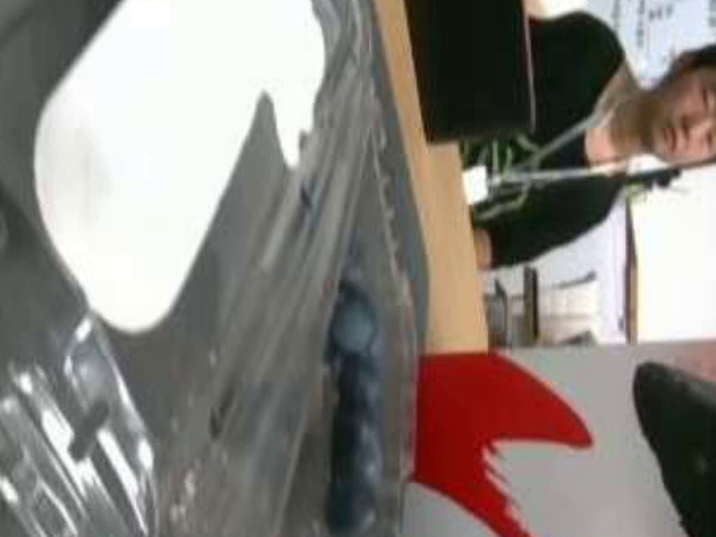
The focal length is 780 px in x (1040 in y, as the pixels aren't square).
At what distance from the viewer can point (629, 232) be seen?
3.175 metres

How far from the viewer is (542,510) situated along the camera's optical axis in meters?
0.377

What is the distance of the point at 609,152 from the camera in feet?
6.469

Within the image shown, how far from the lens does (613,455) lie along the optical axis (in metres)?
0.388

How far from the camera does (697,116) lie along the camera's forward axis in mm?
1836

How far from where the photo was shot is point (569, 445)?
1.304ft

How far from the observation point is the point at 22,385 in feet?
0.417

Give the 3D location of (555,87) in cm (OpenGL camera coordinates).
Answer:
(44.6, 30.9, -191.0)

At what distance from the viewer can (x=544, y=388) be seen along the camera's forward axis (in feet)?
1.392

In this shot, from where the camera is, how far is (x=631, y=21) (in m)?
2.740
